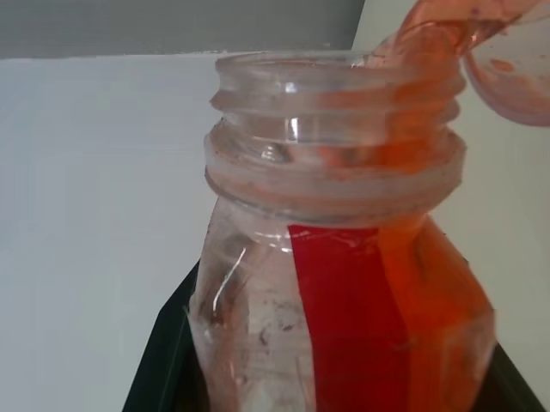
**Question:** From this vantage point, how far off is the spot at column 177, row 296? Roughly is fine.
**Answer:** 7 cm.

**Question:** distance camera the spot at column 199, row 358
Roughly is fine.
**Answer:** 6 cm.

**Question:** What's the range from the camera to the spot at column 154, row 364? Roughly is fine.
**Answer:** 6 cm.

